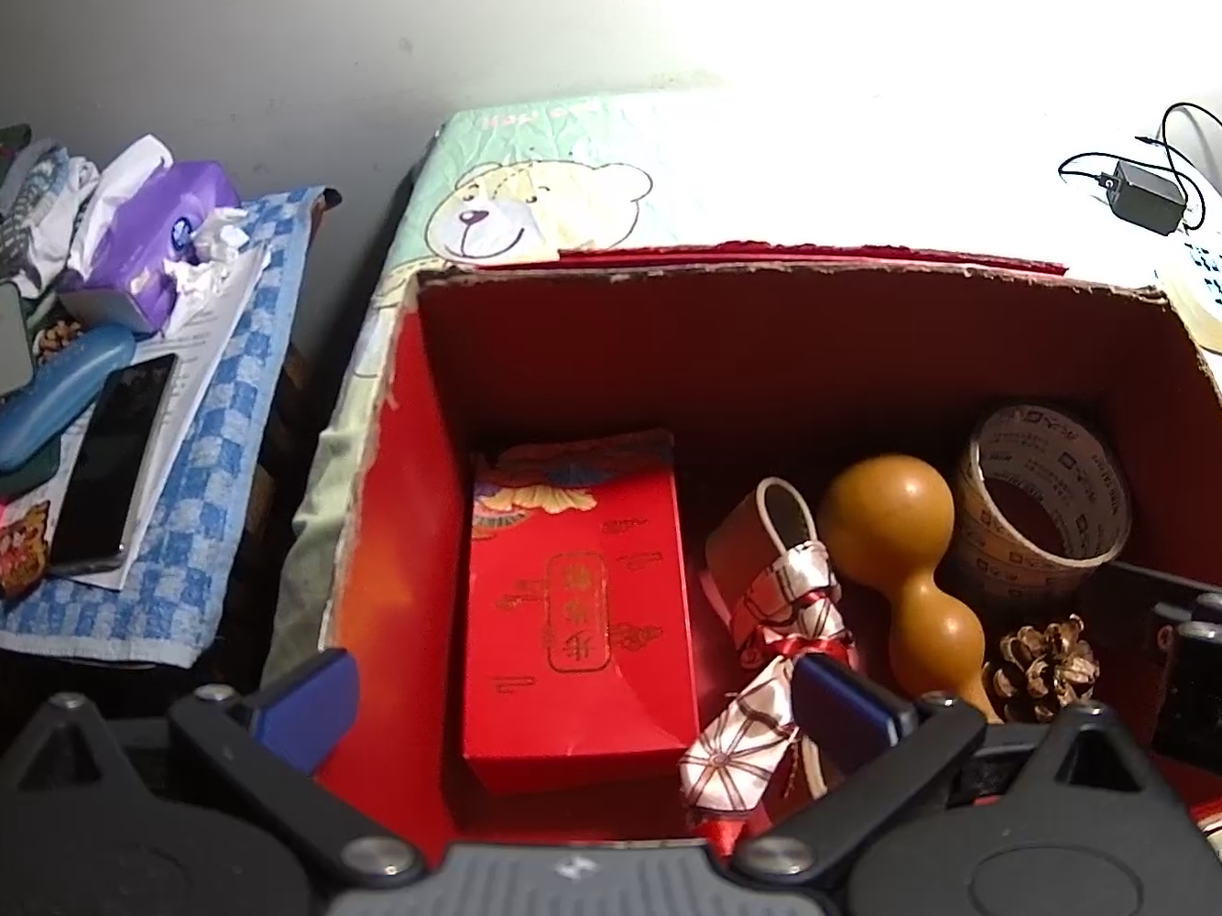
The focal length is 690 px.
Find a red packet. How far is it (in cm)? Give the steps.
Location: (577, 673)
Endpoints: (467, 623), (685, 603)
Apparent size = √((685 - 467)² + (623 - 603)²) = 219 px
True size ≈ 7.7 cm
Distance = focal length · true size / apparent size = 690 · 7.7 / 219 = 24.3 cm
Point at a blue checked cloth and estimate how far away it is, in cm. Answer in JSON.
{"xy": [165, 616], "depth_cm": 31.9}
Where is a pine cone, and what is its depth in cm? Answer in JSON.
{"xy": [1051, 669], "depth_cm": 20.8}
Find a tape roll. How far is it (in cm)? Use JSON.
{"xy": [1035, 450], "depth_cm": 26.6}
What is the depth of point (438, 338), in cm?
22.9
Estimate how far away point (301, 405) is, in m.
0.623
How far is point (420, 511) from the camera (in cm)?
21.8
